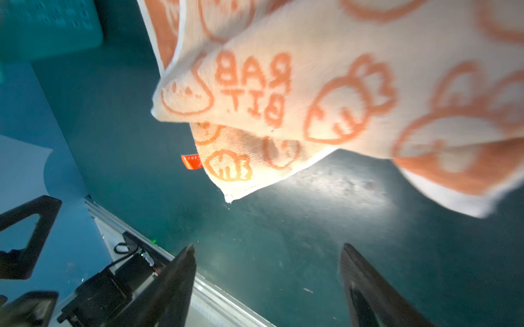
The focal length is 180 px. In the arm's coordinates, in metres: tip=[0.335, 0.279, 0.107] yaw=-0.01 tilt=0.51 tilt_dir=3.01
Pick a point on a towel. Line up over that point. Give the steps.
Towel: pixel (395, 79)
Where the gripper would land: (310, 173)
Error right in the image: about 0.045 m
Error up in the image: about 0.078 m
Image right, in the arm's axes = (cos(yaw), sin(yaw)) = (cos(-0.01), sin(-0.01)) = (1.000, -0.010)
Image up, in the arm's axes = (-sin(yaw), cos(yaw)) = (0.010, 1.000)
Move = error right * image right + error up * image up = 0.045 * (1.000, -0.010) + 0.078 * (0.010, 1.000) = (0.046, 0.078) m
Goal = tip + move = (0.335, 0.279) + (0.046, 0.078) = (0.381, 0.357) m
Length of the move = sqrt(0.046^2 + 0.078^2) = 0.091 m
Lined up to begin with (within 0.02 m)? 0.091 >= 0.02, so no
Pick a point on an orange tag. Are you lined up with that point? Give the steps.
Orange tag: pixel (191, 161)
Where the gripper would land: (310, 173)
Error right in the image: about -0.154 m
Error up in the image: about -0.023 m (as if seen from straight overhead; perspective puts the point's pixel above the landing spot)
Image right, in the arm's axes = (cos(yaw), sin(yaw)) = (cos(-0.01), sin(-0.01)) = (1.000, -0.010)
Image up, in the arm's axes = (-sin(yaw), cos(yaw)) = (0.010, 1.000)
Move = error right * image right + error up * image up = -0.154 * (1.000, -0.010) + (-0.023) * (0.010, 1.000) = (-0.154, -0.021) m
Goal = tip + move = (0.335, 0.279) + (-0.154, -0.021) = (0.181, 0.258) m
Length of the move = sqrt((-0.154)^2 + (-0.021)^2) = 0.155 m
Lined up (within 0.02 m)? 0.155 >= 0.02, so no
